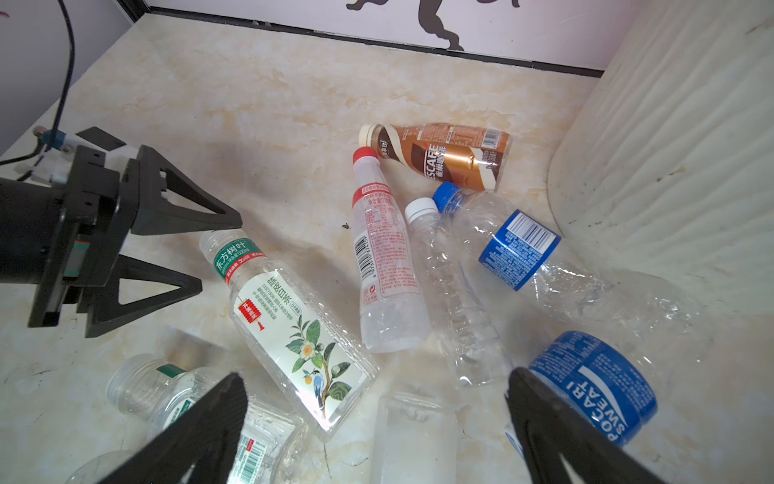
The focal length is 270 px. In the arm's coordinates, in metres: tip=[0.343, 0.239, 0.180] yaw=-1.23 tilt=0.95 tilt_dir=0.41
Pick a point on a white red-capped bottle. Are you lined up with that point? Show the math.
White red-capped bottle: pixel (393, 309)
Going straight down, the gripper lands at: (392, 382)
Error right in the image ~ 0.006 m
Error up in the image ~ 0.046 m
Image right, in the arm's axes = (cos(yaw), sin(yaw)) = (cos(-1.23), sin(-1.23)) = (0.334, -0.942)
Image up, in the arm's axes = (-sin(yaw), cos(yaw)) = (0.942, 0.334)
Move = error right * image right + error up * image up = 0.006 * (0.334, -0.942) + 0.046 * (0.942, 0.334) = (0.045, 0.010) m
Goal = tip + move = (0.343, 0.239) + (0.045, 0.010) = (0.388, 0.249) m
Distance to move = sqrt(0.045**2 + 0.010**2) = 0.046 m
Lined up (within 0.02 m)? 0.046 >= 0.02, so no
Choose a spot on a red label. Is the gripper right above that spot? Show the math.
Red label: pixel (375, 187)
Going straight down, the gripper lands at: (392, 382)
Error right in the image ~ -0.008 m
Error up in the image ~ 0.162 m
Image right, in the arm's axes = (cos(yaw), sin(yaw)) = (cos(-1.23), sin(-1.23)) = (0.334, -0.942)
Image up, in the arm's axes = (-sin(yaw), cos(yaw)) = (0.942, 0.334)
Move = error right * image right + error up * image up = -0.008 * (0.334, -0.942) + 0.162 * (0.942, 0.334) = (0.150, 0.062) m
Goal = tip + move = (0.343, 0.239) + (0.150, 0.062) = (0.493, 0.301) m
Distance to move = sqrt(0.150**2 + 0.062**2) = 0.162 m
Lined up (within 0.02 m)? 0.162 >= 0.02, so no
